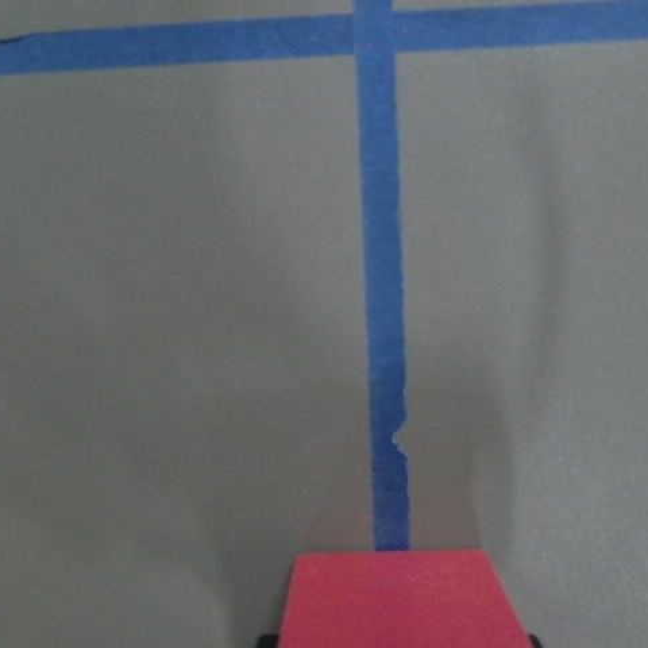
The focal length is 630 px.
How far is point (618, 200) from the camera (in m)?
0.163
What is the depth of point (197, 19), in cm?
16.0
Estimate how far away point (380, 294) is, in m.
0.167
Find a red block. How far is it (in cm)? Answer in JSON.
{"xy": [385, 600], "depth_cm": 14.5}
